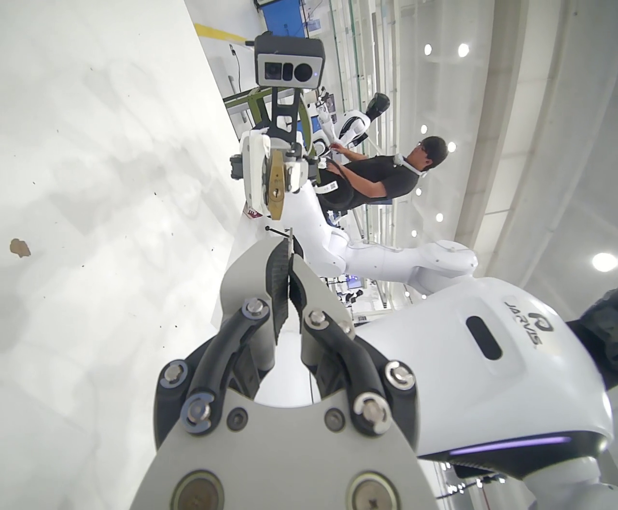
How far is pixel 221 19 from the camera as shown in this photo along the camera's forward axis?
95.98 inches

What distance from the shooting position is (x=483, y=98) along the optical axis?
154.33 inches

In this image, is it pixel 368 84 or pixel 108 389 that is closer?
pixel 108 389

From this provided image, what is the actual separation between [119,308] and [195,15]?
2.843 metres

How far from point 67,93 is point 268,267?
26.8 cm

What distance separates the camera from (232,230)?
1.661 ft

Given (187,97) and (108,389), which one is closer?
(108,389)

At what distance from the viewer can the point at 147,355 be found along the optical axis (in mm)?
241

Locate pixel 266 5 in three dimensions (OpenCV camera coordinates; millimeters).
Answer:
(-483, -4626, 3918)

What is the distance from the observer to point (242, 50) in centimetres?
292.7

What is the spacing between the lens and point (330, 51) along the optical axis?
4737 millimetres

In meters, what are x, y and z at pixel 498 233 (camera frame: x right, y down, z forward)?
(4.309, -0.492, 4.639)

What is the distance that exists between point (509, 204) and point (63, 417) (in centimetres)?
604.1

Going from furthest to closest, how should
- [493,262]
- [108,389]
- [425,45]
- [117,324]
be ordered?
[493,262], [425,45], [117,324], [108,389]

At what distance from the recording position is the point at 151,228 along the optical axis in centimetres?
27.9

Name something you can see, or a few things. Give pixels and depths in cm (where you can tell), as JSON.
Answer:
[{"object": "blocky brass lock", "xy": [276, 185], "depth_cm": 17.5}, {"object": "key", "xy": [291, 238]}]

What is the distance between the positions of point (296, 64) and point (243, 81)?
3309mm

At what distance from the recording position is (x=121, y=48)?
26.2 centimetres
